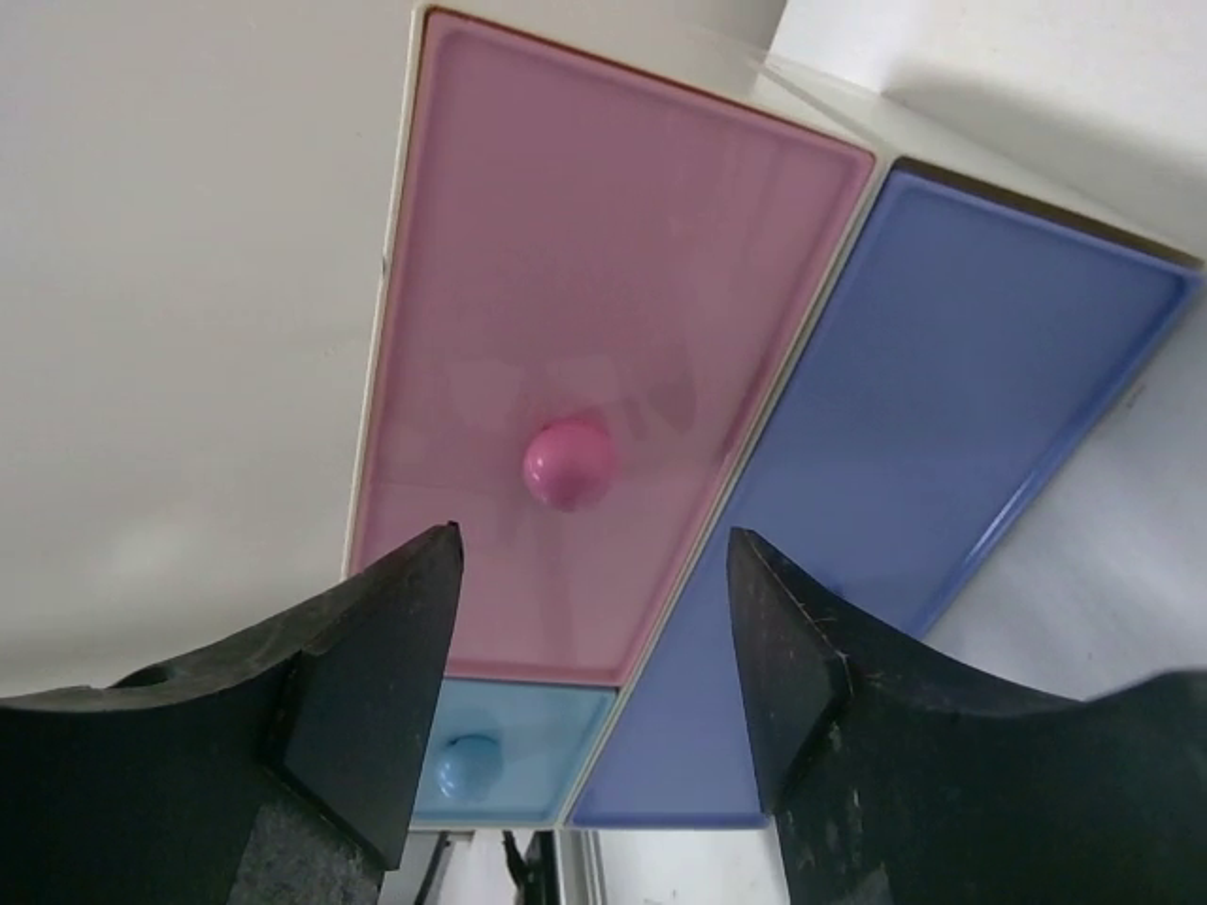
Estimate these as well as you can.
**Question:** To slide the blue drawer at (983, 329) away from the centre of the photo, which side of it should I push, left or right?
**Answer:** Left

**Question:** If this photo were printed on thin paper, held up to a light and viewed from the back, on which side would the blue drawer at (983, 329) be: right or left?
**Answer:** Left

